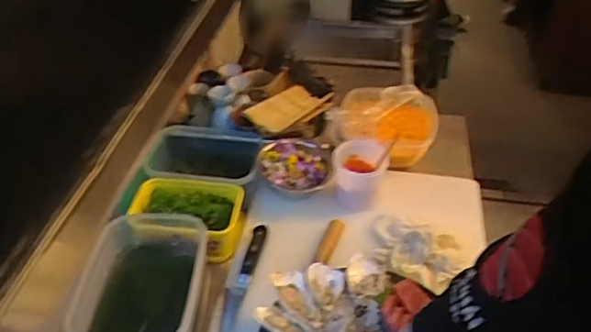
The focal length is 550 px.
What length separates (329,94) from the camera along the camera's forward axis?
1.068 metres

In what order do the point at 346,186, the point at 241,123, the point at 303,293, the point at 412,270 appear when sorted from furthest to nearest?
the point at 241,123, the point at 346,186, the point at 412,270, the point at 303,293

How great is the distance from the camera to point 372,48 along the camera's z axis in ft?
5.430

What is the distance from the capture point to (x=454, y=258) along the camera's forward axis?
2.770 ft

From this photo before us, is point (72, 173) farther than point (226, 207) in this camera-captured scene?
No

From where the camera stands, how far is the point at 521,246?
1.123ft

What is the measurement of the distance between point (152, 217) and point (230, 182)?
151 millimetres

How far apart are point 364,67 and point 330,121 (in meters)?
0.551

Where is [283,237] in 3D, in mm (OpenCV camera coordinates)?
(-20, 119, 901)

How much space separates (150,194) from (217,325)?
0.856ft

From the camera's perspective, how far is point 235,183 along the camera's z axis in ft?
2.991

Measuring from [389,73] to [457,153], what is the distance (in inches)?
15.16

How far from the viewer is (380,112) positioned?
101.4 centimetres

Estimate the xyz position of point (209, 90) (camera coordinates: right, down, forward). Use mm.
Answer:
(-160, -141, 1016)

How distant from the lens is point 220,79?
1049mm

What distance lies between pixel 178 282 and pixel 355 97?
0.466 metres

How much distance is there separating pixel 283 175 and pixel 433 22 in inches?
53.05

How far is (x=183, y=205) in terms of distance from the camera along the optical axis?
909 mm

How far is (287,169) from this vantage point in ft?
3.057

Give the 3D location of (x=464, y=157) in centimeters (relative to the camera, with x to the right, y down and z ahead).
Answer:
(37.6, -1.9, 121.2)

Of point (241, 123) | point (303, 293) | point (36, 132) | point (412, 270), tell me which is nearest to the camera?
point (36, 132)

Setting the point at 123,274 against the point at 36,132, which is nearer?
the point at 36,132

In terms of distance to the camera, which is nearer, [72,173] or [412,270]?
[72,173]
